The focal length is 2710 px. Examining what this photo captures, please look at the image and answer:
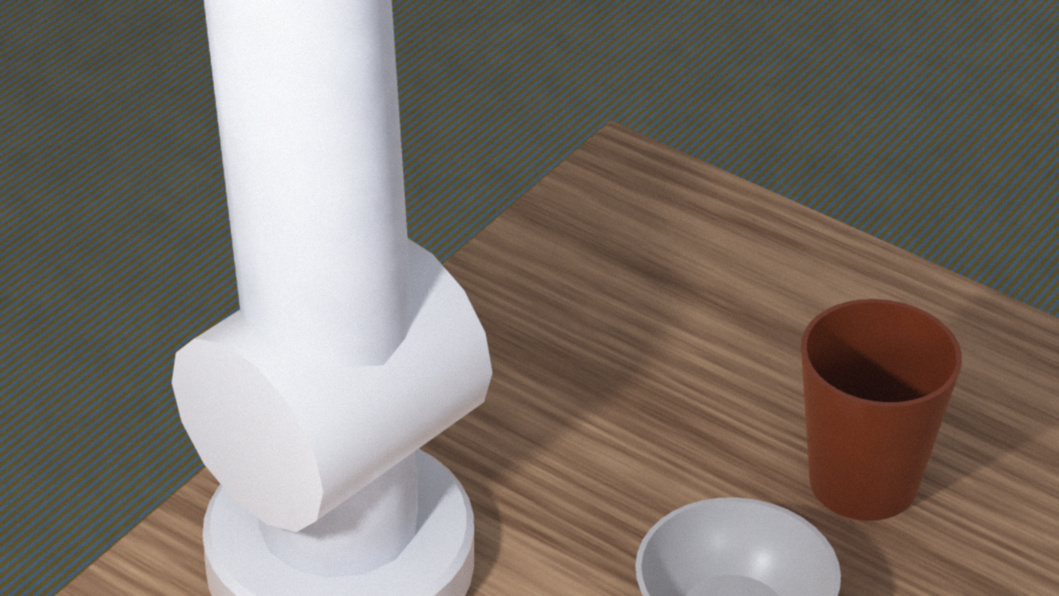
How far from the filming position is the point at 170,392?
285.4cm

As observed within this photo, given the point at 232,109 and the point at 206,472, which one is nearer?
the point at 232,109

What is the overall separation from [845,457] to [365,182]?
34.2cm

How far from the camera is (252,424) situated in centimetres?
130.3

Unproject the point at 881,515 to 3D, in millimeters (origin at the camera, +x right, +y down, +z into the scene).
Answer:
(190, 117, 1464)

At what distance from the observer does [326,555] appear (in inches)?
53.92

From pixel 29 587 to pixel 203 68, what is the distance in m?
0.864

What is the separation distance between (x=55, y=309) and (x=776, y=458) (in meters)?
1.592

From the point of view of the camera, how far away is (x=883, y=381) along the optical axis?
148.2 centimetres

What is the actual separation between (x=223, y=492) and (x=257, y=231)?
8.84 inches

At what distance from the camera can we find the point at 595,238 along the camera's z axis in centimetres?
164.4

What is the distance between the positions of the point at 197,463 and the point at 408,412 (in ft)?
4.895

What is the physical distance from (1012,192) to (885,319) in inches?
67.69

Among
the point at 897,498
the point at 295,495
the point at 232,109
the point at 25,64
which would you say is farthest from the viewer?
the point at 25,64

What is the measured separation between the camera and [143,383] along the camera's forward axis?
2.864 meters

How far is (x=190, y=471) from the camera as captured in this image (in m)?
2.766

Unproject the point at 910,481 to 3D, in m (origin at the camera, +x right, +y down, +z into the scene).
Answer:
(0.204, 0.098, 1.451)

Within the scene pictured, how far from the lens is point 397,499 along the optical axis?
136.6 cm

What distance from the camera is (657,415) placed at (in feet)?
5.008

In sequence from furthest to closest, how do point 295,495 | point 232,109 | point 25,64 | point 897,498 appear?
1. point 25,64
2. point 897,498
3. point 295,495
4. point 232,109

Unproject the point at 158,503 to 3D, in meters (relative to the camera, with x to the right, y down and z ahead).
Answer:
(-0.374, 0.207, 2.730)

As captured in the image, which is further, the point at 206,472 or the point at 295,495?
the point at 206,472

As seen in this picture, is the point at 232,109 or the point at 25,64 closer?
the point at 232,109
